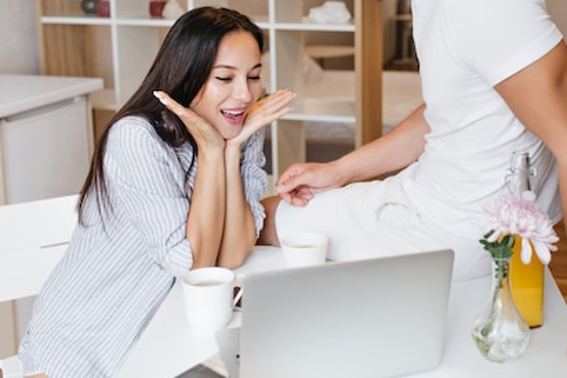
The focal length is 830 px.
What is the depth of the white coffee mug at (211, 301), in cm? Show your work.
Edges: (208, 267), (208, 334)
True size: about 9.2 cm
Size in pixels = 334 - 267 = 67 px
Distance from the camera = focal length * true size / size in pixels = 830 * 9.2 / 67 = 114.0 cm
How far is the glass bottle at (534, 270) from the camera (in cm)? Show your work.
Edges: (527, 153), (526, 323)
True size: about 23.1 cm
Size in pixels = sqrt((527 - 526)^2 + (323 - 153)^2) = 170 px
Distance from the camera = focal length * true size / size in pixels = 830 * 23.1 / 170 = 112.8 cm
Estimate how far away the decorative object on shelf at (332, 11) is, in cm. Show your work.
Edges: (307, 15), (351, 15)
True size: about 16.1 cm
Size in pixels = 351 - 307 = 44 px
Distance from the camera = focal length * true size / size in pixels = 830 * 16.1 / 44 = 303.7 cm
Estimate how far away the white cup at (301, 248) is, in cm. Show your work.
Edges: (280, 247), (327, 247)
True size: about 7.5 cm
Size in pixels = 327 - 280 = 47 px
Distance from the camera = focal length * true size / size in pixels = 830 * 7.5 / 47 = 132.4 cm
